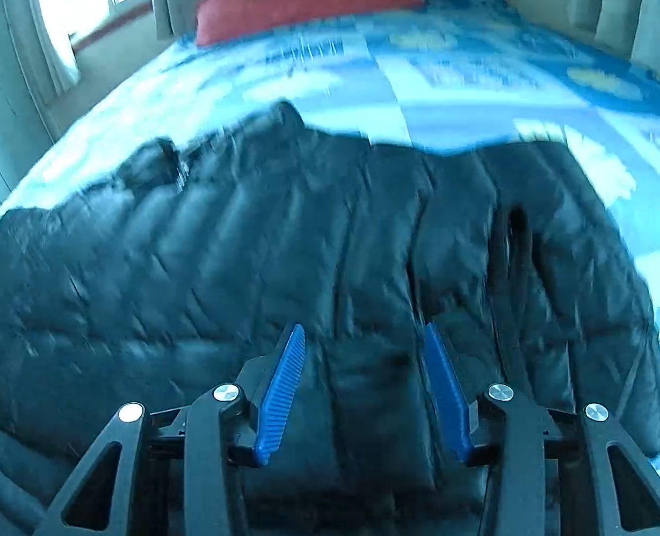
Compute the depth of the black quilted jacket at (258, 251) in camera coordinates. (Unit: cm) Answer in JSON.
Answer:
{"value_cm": 18.9}
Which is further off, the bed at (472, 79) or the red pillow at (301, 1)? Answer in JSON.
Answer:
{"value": "red pillow"}
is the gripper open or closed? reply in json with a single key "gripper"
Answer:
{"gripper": "open"}
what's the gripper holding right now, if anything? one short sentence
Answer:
it isn't holding anything between its fingers.
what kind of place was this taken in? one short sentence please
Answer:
it looks like a bedroom, with a bed covered in a blue and white floral sheet.
